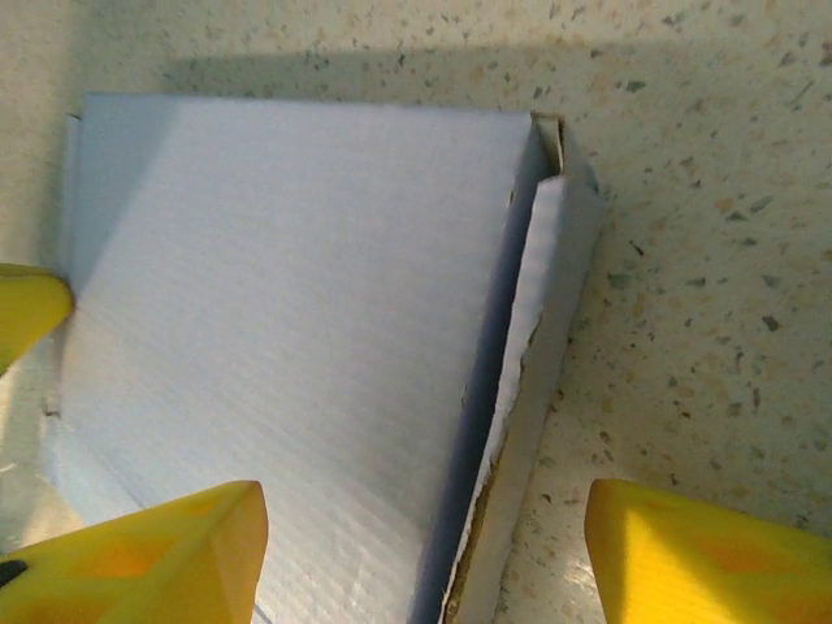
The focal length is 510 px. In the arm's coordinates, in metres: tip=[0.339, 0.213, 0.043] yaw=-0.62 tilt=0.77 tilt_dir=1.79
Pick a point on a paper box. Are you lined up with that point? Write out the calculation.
Paper box: at (299, 325)
Spot straight below the gripper: (434, 502)
Error right in the image ≈ -0.043 m
Error up in the image ≈ 0.034 m
Image right, in the arm's axes = (cos(yaw), sin(yaw)) = (cos(-0.62), sin(-0.62)) = (0.814, -0.581)
Image up, in the arm's axes = (-sin(yaw), cos(yaw)) = (0.581, 0.814)
Move = error right · image right + error up · image up = -0.043 · (0.814, -0.581) + 0.034 · (0.581, 0.814) = (-0.015, 0.053) m
Goal = tip + move = (0.339, 0.213) + (-0.015, 0.053) = (0.324, 0.266) m
Length of the move = √((-0.015)² + 0.053²) = 0.055 m
Lined up (within 0.02 m)? 0.055 ≥ 0.02, so no
